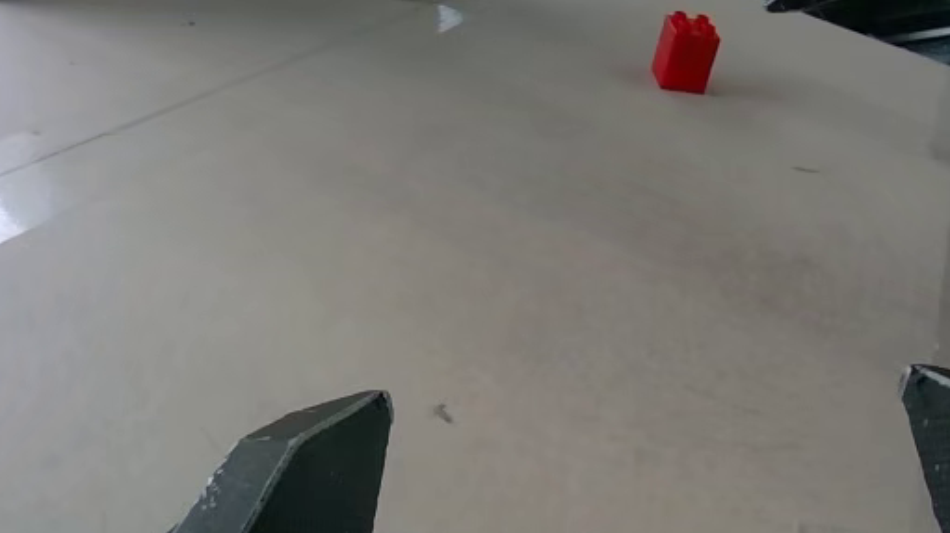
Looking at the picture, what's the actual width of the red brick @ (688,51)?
about 3.9 centimetres

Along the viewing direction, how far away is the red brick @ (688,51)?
about 44.9 centimetres

